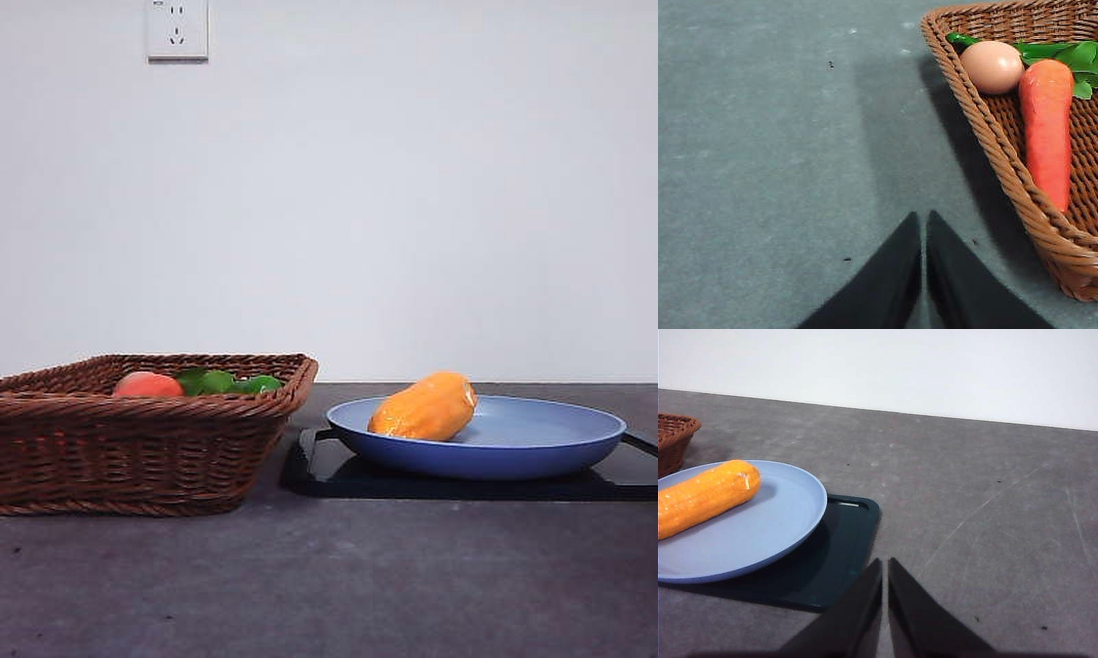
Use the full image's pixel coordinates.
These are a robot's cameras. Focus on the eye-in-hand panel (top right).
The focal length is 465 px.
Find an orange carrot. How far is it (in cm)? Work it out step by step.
Location: (1049, 130)
Edges: (1026, 135), (1070, 136)
Size in the image = √((1070 - 1026)² + (136 - 135)²) = 44 px
True size ≈ 2.8 cm
Distance from the camera = focal length · true size / size in the image = 465 · 2.8 / 44 = 29.6 cm
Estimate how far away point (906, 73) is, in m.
0.456
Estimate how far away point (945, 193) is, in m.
0.311
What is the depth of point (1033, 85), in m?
0.333
